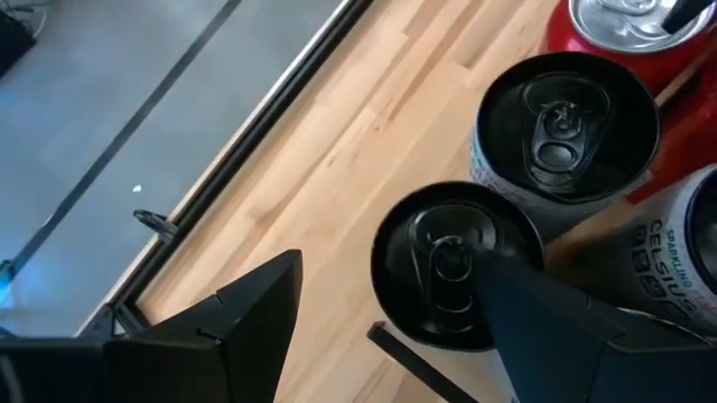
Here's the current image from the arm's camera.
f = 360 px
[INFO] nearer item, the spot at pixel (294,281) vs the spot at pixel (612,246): the spot at pixel (294,281)
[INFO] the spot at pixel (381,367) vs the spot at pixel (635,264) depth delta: 27.1 cm
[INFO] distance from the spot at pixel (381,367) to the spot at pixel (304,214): 20.2 cm
